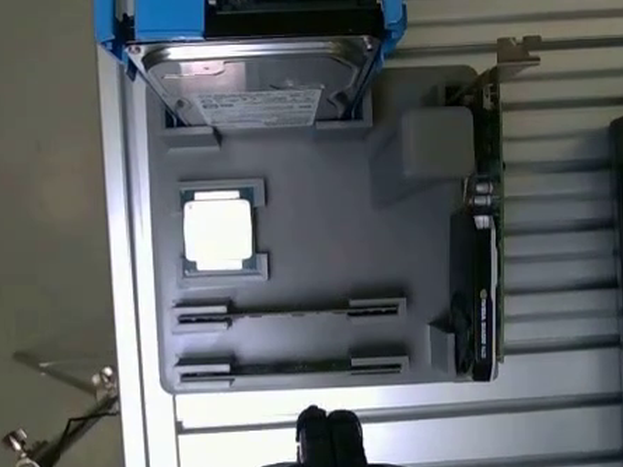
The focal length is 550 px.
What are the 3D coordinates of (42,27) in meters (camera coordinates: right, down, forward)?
(-0.615, -0.472, 1.254)

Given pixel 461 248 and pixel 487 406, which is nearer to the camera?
pixel 461 248

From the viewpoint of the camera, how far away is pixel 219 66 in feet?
0.745

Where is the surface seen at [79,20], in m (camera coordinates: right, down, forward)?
(-0.529, -0.486, 1.254)

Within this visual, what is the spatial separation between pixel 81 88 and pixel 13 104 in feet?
0.541

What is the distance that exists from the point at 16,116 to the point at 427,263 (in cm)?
119.9

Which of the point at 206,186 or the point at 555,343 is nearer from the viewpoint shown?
the point at 206,186

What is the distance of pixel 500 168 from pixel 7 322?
49.06 inches

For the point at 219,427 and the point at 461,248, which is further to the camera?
the point at 219,427

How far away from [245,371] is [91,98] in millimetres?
1091

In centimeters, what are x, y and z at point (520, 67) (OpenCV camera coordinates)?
(9.2, -7.3, 25.4)

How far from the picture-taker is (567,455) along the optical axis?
36.9 cm

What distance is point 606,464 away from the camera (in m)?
0.369

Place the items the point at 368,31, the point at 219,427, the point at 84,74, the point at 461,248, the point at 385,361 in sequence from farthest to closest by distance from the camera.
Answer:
1. the point at 84,74
2. the point at 219,427
3. the point at 385,361
4. the point at 461,248
5. the point at 368,31

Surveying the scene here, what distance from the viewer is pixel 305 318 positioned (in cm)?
34.9

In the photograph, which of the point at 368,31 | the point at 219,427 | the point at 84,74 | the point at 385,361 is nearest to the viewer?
the point at 368,31

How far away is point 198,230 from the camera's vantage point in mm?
339

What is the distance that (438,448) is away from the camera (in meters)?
0.365

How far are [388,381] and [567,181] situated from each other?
179 millimetres

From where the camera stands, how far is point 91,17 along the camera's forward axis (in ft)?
4.116

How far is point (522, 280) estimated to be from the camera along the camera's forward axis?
1.224 ft

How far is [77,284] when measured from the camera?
4.015 feet

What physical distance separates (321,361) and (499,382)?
0.403ft
